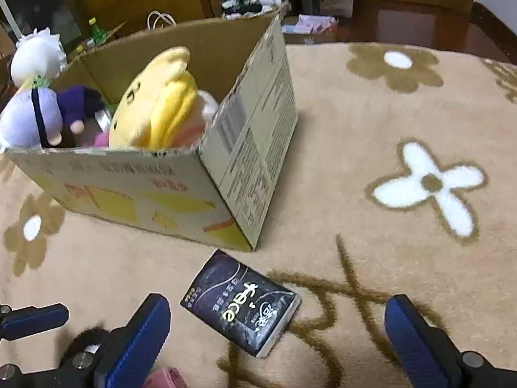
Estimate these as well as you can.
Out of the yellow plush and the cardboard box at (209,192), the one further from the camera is the yellow plush.
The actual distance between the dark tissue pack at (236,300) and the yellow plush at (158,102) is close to 14 centimetres.
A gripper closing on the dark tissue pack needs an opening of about 4 centimetres.
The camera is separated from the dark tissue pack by 18 centimetres.
